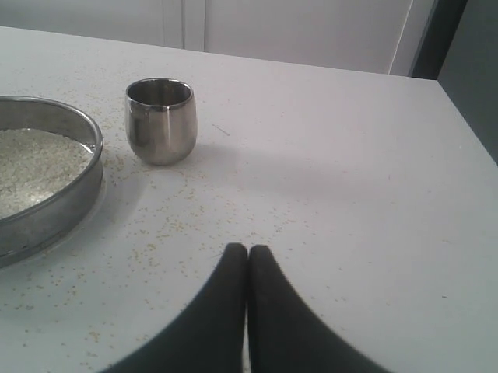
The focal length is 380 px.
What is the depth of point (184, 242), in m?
0.329
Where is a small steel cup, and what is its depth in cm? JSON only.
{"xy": [161, 118], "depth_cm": 36.8}
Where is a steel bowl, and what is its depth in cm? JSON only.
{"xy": [32, 229], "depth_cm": 29.0}
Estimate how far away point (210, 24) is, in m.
1.021
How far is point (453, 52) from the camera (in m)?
0.924
